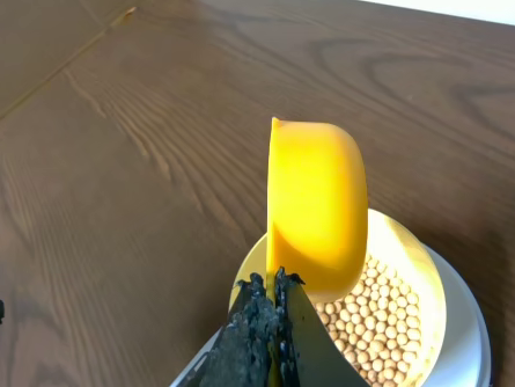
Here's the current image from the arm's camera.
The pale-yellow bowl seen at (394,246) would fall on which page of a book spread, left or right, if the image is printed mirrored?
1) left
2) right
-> 1
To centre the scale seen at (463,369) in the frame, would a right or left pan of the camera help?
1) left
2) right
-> 2
